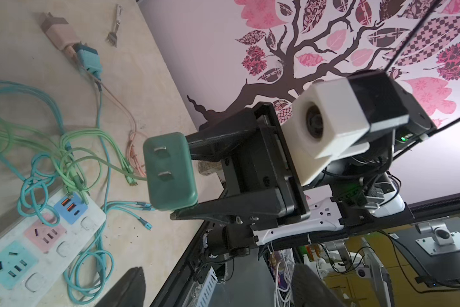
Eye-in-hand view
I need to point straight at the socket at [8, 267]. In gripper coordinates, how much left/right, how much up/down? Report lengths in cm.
22.0 cm to the left and 11.5 cm down
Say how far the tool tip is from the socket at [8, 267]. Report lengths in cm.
26.7 cm
